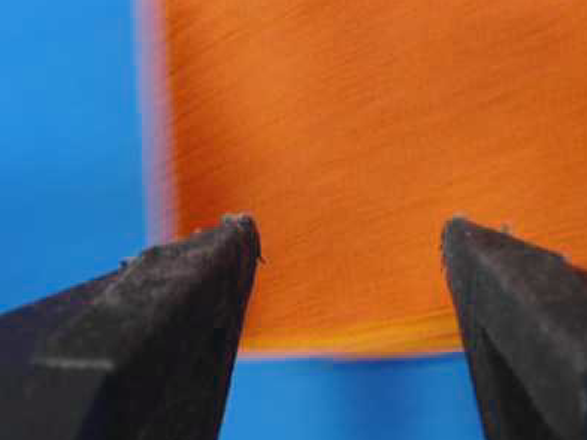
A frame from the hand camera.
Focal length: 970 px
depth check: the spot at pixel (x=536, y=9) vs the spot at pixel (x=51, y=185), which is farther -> The spot at pixel (x=51, y=185).
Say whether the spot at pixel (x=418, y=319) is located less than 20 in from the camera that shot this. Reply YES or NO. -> YES.
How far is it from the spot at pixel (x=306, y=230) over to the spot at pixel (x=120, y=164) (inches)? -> 2.2 in.
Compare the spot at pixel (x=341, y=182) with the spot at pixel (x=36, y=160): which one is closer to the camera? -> The spot at pixel (x=341, y=182).
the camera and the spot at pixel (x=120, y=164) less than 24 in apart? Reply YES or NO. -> YES.
